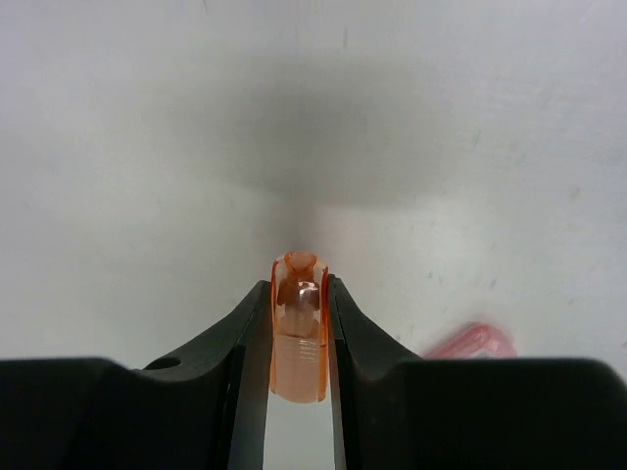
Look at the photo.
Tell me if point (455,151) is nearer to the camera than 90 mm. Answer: no
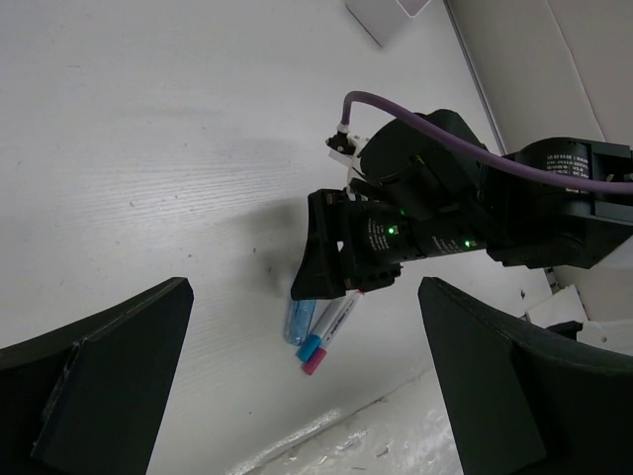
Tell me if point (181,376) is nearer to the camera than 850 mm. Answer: yes
